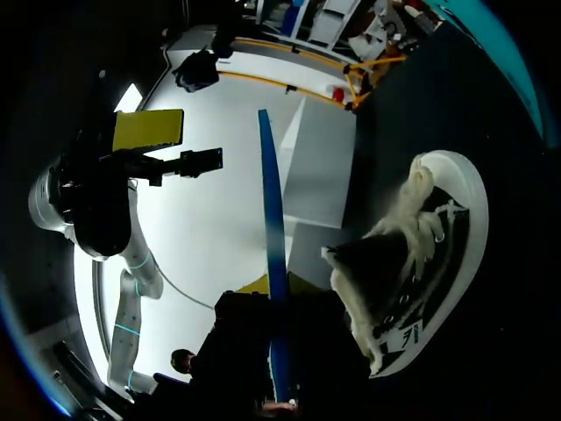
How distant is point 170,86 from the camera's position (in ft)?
4.812

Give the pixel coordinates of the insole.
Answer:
(270, 202)

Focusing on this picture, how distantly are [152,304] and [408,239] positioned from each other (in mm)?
1970

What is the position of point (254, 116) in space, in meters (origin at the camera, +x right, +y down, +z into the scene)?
(-0.261, -0.880, 1.610)

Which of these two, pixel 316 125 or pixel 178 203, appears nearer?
pixel 316 125

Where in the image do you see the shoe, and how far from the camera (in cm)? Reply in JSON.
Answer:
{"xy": [429, 254], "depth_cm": 9.7}

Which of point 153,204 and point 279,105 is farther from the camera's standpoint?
point 279,105

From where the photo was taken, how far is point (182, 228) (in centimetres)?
140.4

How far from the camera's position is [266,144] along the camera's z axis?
0.103m

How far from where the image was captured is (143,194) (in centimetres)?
134.5

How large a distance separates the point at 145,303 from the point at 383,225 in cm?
199.6

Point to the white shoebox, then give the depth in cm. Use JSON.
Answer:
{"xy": [320, 188], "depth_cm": 37.7}

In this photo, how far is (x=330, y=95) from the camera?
1951 millimetres

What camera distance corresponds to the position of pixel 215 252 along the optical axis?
1445 mm

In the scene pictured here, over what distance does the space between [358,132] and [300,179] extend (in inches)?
7.41

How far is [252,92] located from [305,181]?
173.0cm

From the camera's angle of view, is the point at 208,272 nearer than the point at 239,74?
No

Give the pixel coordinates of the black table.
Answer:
(438,97)

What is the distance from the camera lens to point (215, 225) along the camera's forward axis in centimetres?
146.2

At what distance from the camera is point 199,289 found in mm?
1382

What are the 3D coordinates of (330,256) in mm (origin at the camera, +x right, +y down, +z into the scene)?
(32, 31, 115)
